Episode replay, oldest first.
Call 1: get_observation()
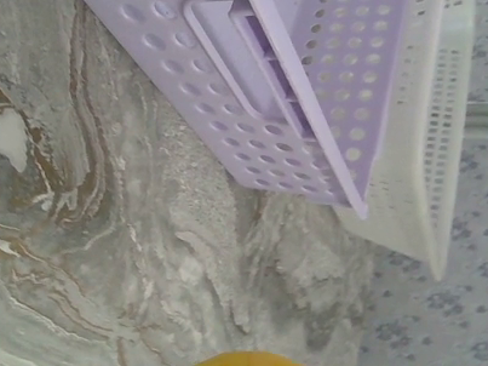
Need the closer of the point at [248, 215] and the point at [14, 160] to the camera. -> The point at [14, 160]
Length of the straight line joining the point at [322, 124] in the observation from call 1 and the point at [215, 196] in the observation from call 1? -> About 10.6 cm
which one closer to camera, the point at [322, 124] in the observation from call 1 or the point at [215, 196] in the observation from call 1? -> The point at [322, 124] in the observation from call 1
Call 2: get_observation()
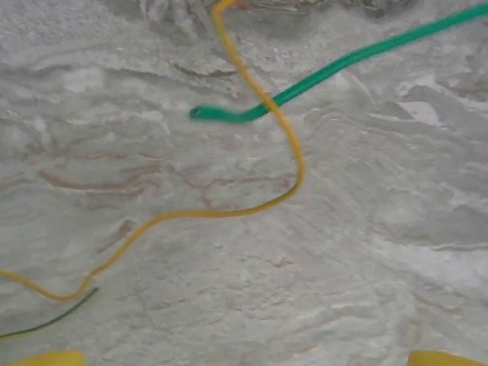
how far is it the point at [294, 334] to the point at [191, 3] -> About 21.6 cm
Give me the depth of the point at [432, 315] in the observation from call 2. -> About 28.3 cm
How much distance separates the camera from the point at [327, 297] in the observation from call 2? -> About 26.4 cm
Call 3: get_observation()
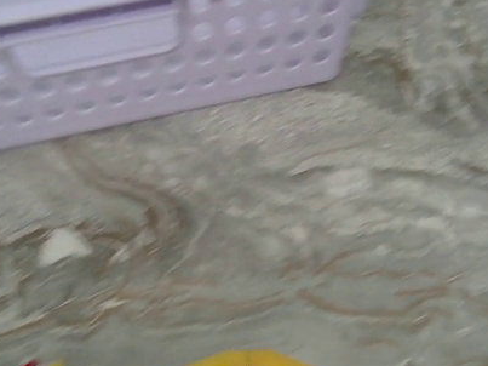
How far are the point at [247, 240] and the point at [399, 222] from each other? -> About 6.8 cm
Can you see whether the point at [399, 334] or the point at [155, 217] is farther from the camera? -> The point at [155, 217]
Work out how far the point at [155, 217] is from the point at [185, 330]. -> About 5.5 cm
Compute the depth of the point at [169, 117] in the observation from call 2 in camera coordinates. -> About 27.4 cm
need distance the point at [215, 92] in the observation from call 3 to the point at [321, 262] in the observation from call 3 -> About 10.1 cm
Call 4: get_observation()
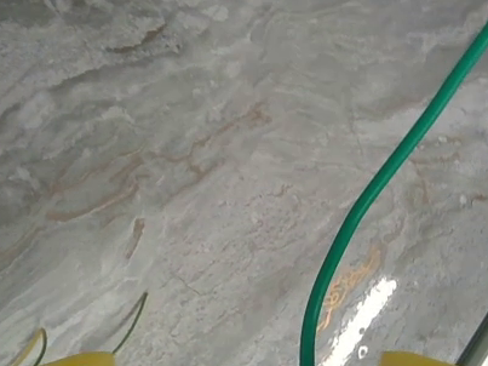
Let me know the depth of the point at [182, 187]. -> About 27.7 cm
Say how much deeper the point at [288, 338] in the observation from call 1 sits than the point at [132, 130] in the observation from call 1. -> About 18.8 cm
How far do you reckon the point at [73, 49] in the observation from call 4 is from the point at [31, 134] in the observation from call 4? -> About 5.6 cm
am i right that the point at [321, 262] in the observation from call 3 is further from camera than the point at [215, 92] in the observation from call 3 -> No
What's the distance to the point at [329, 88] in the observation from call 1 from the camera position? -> About 31.7 cm
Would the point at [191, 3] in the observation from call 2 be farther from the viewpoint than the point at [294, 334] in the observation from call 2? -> Yes
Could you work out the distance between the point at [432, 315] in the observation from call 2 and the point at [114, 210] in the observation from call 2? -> About 19.6 cm
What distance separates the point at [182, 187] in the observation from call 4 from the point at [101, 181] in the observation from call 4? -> About 4.6 cm
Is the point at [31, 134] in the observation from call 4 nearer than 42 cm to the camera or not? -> Yes
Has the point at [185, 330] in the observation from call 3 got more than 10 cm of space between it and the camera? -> Yes
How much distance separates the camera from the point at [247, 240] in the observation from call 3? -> About 20.9 cm
